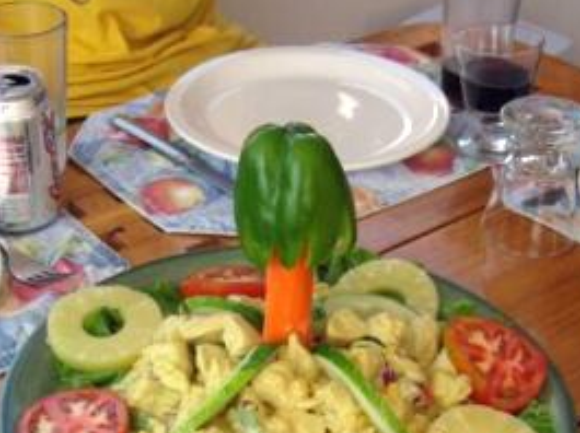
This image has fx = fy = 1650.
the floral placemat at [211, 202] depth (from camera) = 135 cm
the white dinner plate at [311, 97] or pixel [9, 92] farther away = the white dinner plate at [311, 97]
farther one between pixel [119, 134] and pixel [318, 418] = pixel [119, 134]
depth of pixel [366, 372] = 103 cm
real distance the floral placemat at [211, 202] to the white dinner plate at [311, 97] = 24 cm
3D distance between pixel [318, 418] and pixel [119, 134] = 54 cm
